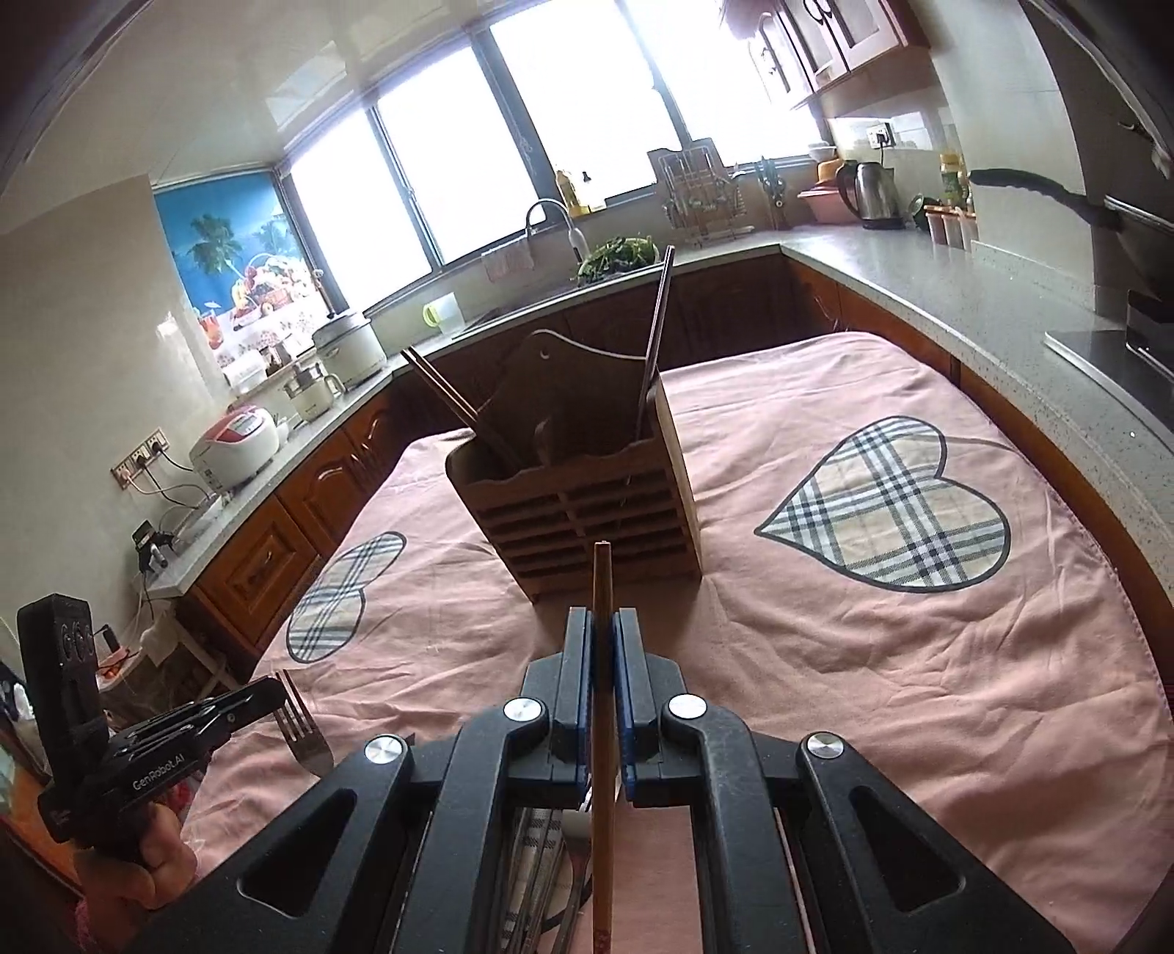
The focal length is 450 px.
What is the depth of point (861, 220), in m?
1.050
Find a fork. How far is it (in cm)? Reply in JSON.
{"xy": [303, 737], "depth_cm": 19.6}
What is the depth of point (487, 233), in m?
1.891
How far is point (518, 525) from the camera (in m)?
0.317
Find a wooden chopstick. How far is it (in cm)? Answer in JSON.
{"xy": [662, 306], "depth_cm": 27.2}
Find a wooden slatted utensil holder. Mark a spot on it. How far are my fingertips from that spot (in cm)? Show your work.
Where the fingertips would meet: at (600, 628), depth ≈ 12.9 cm
Wooden slatted utensil holder: at (564, 402), depth ≈ 31.7 cm
Ahead = object depth - fingertip depth = 31.7 - 12.9 = 18.8 cm
Right of the fingertips ≈ -2.4 cm
Down from the fingertips ≈ -10.8 cm
Distance = √(ahead² + right² + down²) = √(18.8² + (-2.4)² + (-10.8)²) = 21.8 cm
